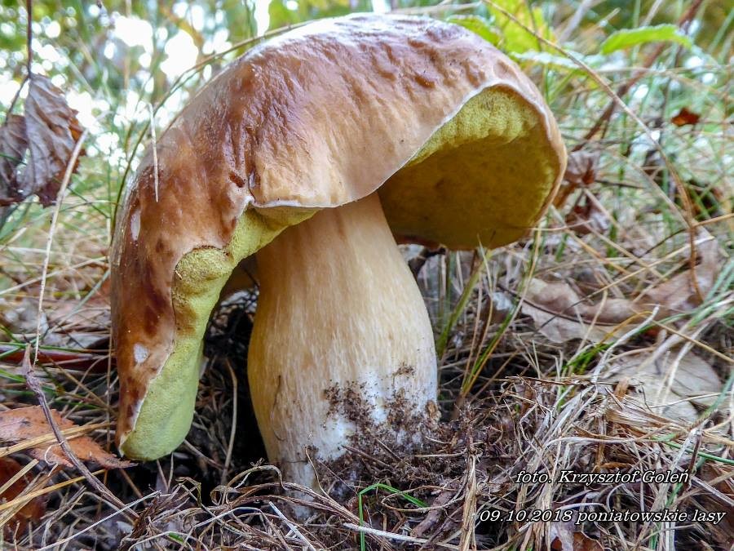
From the image, the width of the mushroom stalk near [336, 335] is estimated at 2.4 inches.
The span of the mushroom stalk near [336, 335] along its longest direction is 3.8 inches.
Seen from the camera, the fallen leaf near [612, 312] lies at a depth of 10.2 inches.
